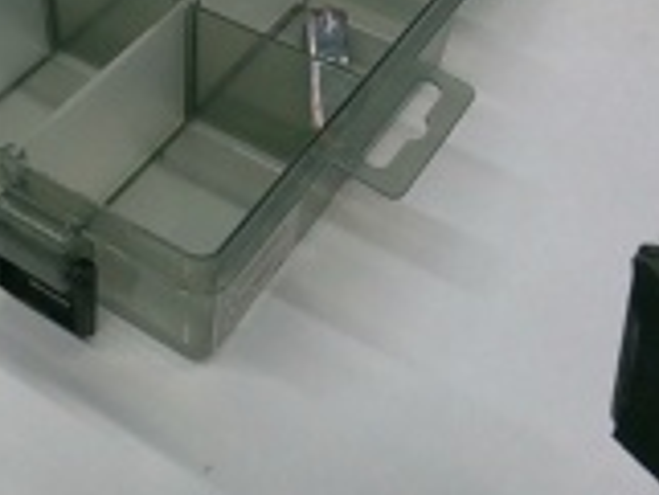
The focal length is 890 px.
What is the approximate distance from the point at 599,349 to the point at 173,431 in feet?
0.328

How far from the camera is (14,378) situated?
189 millimetres

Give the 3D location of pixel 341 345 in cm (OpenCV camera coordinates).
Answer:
(0.2, 2.2, 20.6)

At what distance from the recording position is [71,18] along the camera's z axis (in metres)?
0.238

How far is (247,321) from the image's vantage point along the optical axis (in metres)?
0.206

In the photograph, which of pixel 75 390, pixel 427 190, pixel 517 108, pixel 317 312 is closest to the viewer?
pixel 75 390

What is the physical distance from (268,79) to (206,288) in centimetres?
6.8

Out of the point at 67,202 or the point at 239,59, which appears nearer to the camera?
the point at 67,202

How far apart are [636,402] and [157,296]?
10.7cm

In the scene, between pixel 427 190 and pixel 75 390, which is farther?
pixel 427 190

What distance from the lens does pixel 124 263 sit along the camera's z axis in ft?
0.576

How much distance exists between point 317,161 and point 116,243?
45 mm

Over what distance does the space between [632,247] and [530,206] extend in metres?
0.027

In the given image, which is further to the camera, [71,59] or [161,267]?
[71,59]

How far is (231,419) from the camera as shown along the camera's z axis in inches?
7.52

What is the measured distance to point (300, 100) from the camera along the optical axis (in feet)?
0.702

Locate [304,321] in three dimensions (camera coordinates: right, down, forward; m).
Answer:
(-0.006, 0.017, 0.209)

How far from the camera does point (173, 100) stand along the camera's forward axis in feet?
0.741

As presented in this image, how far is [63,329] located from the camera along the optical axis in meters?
0.197

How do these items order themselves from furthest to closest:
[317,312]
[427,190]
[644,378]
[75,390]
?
1. [427,190]
2. [317,312]
3. [75,390]
4. [644,378]

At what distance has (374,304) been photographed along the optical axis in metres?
0.214

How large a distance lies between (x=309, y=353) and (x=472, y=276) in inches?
1.85

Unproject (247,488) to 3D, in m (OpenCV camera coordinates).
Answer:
(-0.017, 0.050, 0.182)
